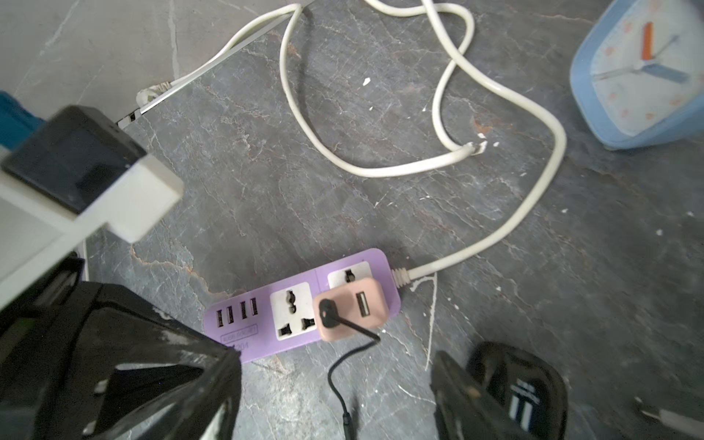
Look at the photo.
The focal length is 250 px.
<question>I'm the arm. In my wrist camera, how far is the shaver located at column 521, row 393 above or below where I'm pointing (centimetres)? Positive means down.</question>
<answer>6.5</answer>
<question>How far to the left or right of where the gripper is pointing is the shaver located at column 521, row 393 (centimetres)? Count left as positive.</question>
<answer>-10.9</answer>
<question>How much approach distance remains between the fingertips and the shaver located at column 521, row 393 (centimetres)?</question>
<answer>2.7</answer>
